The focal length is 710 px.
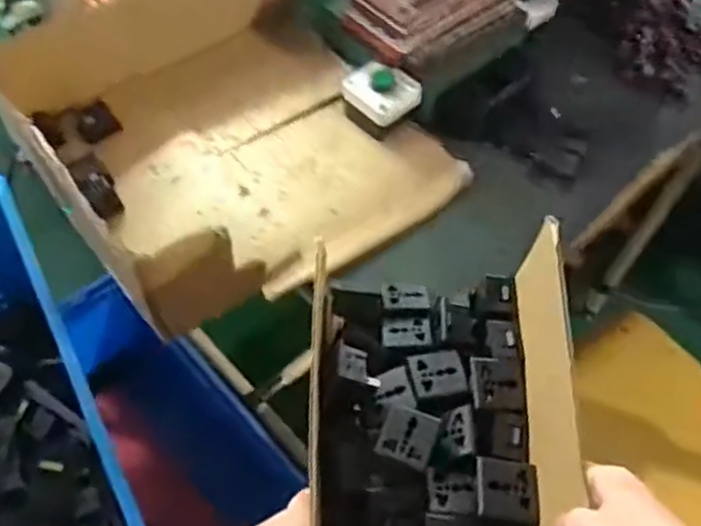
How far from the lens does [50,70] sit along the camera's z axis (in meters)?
0.82

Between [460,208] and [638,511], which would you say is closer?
[638,511]

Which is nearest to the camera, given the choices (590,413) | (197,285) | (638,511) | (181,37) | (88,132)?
(638,511)

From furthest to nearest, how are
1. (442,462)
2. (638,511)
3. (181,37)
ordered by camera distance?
1. (181,37)
2. (442,462)
3. (638,511)

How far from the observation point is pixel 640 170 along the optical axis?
0.84 metres

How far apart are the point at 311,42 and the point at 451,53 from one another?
0.584 feet

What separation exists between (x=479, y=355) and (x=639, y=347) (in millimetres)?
570

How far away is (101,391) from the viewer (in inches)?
52.92

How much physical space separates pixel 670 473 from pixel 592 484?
67.8 centimetres

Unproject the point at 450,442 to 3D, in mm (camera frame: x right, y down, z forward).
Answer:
(73, 130, 518)

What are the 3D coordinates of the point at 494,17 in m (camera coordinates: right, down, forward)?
(0.176, -0.301, 0.878)

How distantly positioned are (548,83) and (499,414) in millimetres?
501

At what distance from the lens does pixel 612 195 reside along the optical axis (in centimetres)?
80.9

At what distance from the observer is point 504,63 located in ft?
2.89

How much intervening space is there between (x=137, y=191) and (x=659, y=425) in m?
0.77

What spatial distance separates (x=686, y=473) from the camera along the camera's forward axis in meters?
0.98

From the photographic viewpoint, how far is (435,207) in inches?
31.61

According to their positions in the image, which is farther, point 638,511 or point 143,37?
point 143,37

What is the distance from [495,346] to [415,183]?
0.29 metres

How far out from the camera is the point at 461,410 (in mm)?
527

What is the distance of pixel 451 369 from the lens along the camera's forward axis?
0.55 m

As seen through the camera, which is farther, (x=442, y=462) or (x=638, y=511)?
(x=442, y=462)

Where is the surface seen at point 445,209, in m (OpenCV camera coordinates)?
(0.110, -0.062, 0.826)
